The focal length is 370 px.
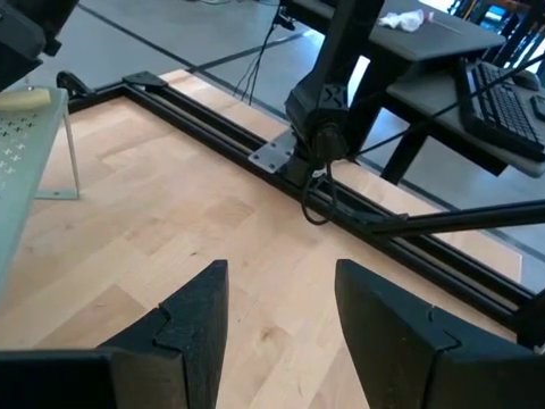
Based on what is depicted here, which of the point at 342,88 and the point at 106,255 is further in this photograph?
the point at 342,88

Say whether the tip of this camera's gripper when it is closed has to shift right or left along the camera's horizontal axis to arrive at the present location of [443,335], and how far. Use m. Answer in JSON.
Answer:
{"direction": "right", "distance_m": 0.027}

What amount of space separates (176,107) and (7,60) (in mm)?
404

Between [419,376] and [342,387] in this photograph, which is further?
[342,387]

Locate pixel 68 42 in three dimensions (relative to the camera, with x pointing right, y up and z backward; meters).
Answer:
(-1.528, 1.213, -2.639)

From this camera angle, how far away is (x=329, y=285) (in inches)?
18.53

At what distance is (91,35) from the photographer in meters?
2.828

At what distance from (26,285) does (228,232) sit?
239mm

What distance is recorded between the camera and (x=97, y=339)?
339 mm

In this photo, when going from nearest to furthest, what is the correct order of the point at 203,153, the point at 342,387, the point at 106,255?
the point at 342,387
the point at 106,255
the point at 203,153

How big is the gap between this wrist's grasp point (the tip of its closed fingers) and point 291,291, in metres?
0.348

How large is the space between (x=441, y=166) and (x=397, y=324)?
2.779 m

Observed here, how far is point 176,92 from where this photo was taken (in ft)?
2.289

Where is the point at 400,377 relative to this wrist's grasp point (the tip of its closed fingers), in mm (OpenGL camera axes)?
(22, -13, 39)

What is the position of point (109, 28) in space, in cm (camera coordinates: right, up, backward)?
(-137.7, 148.2, -300.4)

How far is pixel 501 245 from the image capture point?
0.628m

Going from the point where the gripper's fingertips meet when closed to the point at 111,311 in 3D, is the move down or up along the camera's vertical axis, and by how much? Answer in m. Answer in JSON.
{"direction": "down", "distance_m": 0.090}

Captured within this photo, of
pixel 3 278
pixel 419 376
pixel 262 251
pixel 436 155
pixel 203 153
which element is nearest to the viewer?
pixel 419 376

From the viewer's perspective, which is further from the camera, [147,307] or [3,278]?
[147,307]

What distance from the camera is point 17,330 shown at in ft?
1.059

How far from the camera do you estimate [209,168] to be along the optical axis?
578 millimetres

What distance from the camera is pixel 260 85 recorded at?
288.3cm

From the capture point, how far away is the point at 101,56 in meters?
2.617

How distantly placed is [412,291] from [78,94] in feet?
1.988

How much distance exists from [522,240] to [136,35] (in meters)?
3.167

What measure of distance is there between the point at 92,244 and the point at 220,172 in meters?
0.232

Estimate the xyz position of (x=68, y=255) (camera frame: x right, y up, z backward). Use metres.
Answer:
(-0.230, -0.057, -0.397)
